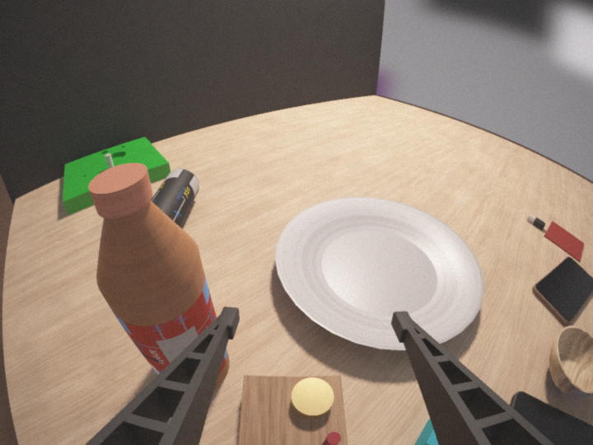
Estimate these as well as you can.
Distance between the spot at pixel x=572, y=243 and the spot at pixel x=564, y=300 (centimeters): 20 cm
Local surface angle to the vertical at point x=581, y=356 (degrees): 39°
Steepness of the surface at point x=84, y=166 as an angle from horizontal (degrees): 0°
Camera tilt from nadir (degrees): 54°
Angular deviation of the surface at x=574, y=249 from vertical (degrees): 90°
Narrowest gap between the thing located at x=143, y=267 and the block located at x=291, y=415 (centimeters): 2 cm
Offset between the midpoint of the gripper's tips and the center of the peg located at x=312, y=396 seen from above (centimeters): 1 cm
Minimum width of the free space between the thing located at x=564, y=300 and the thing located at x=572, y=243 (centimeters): 2 cm
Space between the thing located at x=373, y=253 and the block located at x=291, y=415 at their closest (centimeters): 3 cm
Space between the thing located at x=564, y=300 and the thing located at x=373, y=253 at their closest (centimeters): 10 cm
